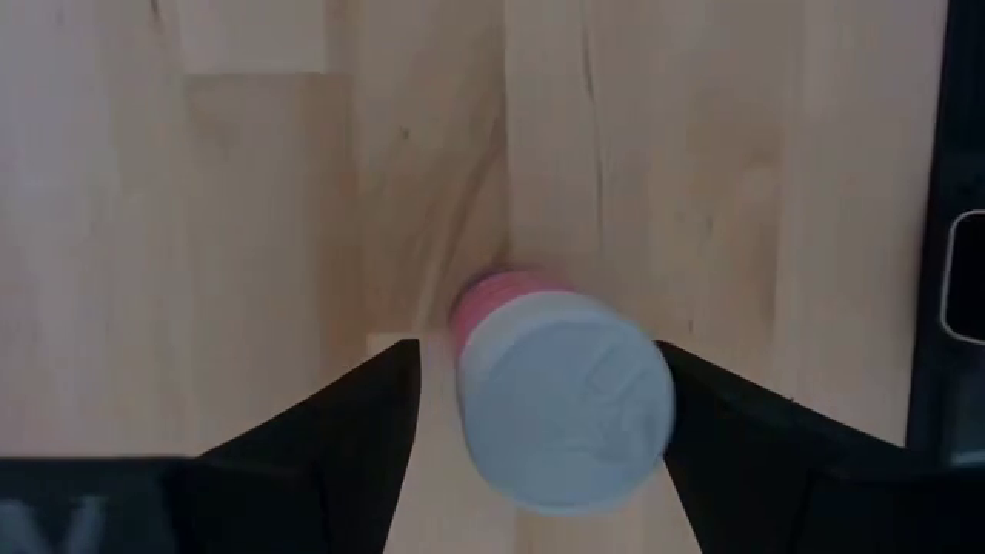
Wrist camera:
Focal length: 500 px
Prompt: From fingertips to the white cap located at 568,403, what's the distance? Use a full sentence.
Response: Measured from the fingertips, the white cap located at 568,403 is 1.0 inches away.

